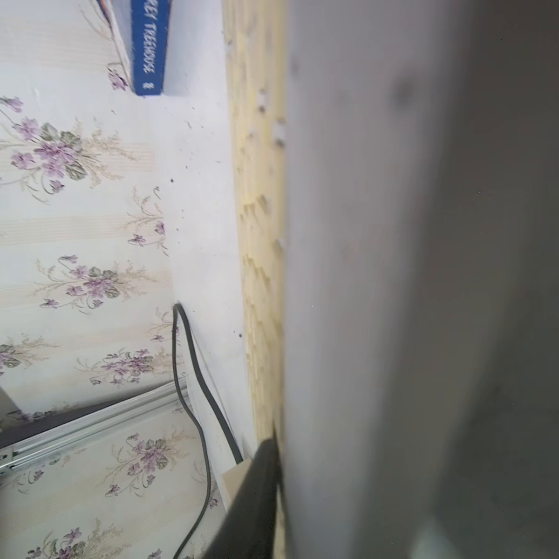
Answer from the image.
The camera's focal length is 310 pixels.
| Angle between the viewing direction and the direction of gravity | 65 degrees |
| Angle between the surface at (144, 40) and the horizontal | 89 degrees |
